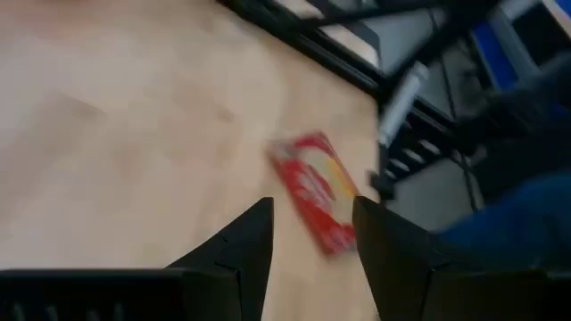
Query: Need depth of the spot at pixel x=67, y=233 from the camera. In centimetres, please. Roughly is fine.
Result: 24 centimetres
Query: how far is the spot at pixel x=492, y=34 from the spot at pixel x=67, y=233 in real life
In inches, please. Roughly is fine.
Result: 137 inches
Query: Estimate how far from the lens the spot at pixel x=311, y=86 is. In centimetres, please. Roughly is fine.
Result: 51 centimetres
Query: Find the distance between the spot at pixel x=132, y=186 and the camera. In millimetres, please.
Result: 284 millimetres
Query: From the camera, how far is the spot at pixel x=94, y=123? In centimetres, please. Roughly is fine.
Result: 29 centimetres
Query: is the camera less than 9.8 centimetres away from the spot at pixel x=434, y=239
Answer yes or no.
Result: Yes
